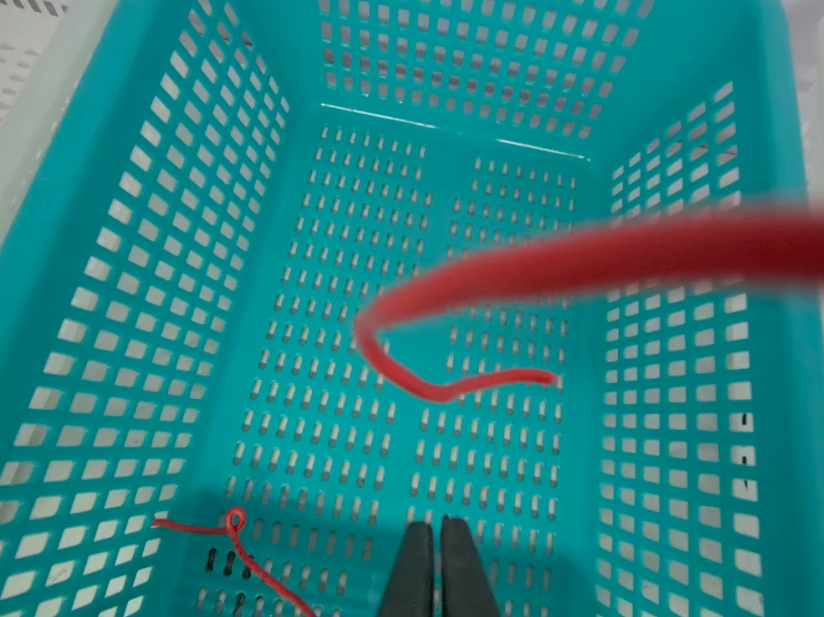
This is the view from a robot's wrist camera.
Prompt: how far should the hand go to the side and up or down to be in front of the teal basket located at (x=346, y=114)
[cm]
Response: left: 5.1, up: 6.8

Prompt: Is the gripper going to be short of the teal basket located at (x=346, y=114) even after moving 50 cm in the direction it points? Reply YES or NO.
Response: NO

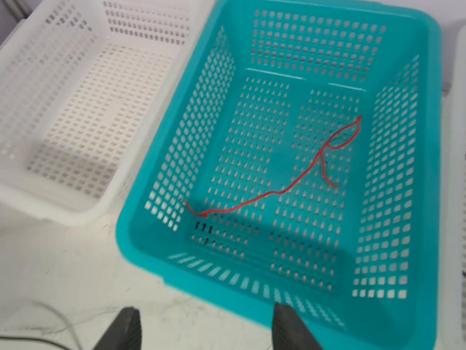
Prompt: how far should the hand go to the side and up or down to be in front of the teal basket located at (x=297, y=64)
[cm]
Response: right: 14.4, up: 1.1

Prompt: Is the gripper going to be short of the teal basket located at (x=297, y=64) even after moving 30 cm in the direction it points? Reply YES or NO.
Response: YES

